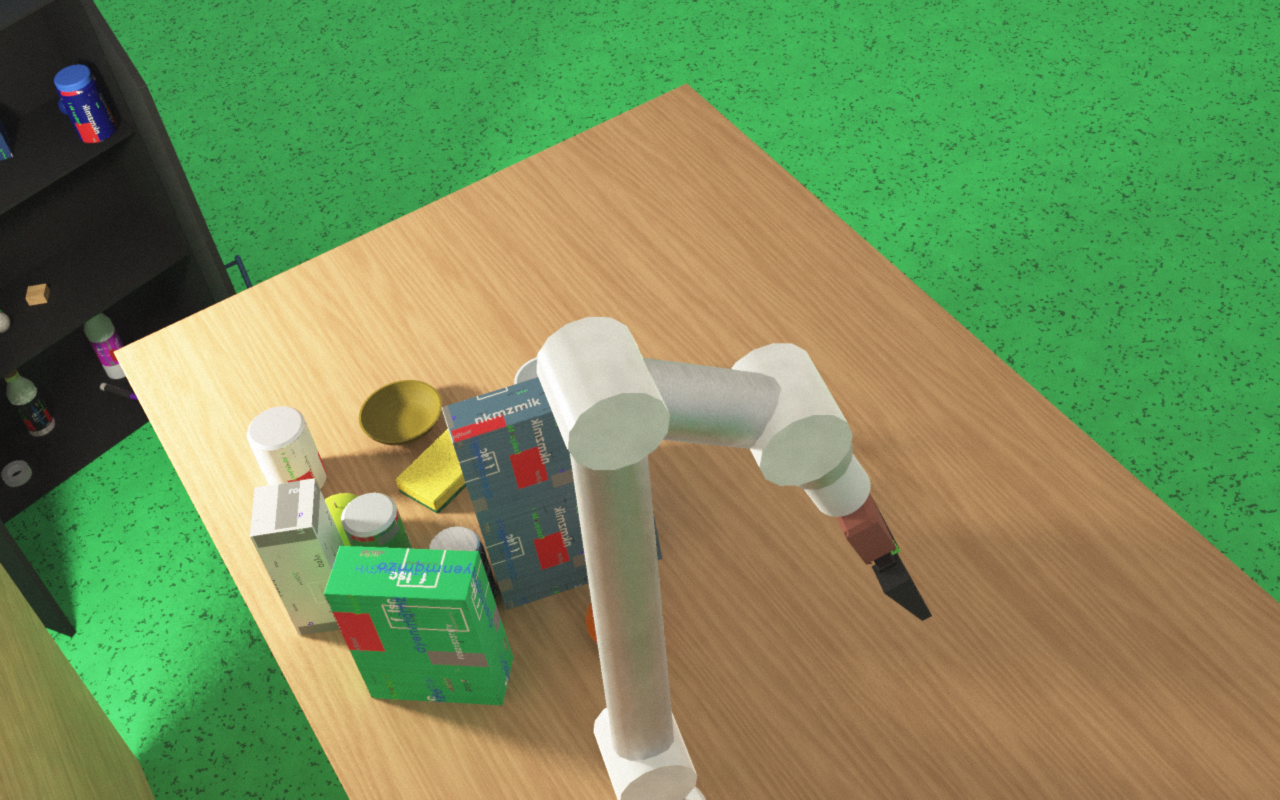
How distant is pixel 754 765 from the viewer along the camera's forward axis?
1.714m

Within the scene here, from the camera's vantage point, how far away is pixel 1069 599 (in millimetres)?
1805

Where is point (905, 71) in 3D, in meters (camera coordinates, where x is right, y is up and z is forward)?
(0.658, 0.814, 3.952)

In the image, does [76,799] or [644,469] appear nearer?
[644,469]

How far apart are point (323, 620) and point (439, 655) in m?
0.214

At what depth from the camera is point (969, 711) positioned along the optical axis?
172.5 cm

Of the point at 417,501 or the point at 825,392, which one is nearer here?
the point at 825,392

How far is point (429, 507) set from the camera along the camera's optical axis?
2.011 metres

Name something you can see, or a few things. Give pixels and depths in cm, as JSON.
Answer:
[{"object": "box", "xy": [297, 549], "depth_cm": 178.9}, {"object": "sponge", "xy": [433, 476], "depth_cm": 201.9}]

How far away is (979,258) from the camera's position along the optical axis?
136.61 inches

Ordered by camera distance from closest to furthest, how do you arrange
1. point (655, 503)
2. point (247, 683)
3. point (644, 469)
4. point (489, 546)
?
point (644, 469), point (489, 546), point (655, 503), point (247, 683)

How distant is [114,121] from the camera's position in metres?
3.080

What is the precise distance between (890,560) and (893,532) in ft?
1.737

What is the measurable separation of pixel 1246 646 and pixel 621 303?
0.935m

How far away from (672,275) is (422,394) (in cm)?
39.5

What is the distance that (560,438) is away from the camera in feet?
5.634

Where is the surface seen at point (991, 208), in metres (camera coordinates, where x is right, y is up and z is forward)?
(0.787, 0.429, 3.573)

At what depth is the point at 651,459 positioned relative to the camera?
202.6 centimetres
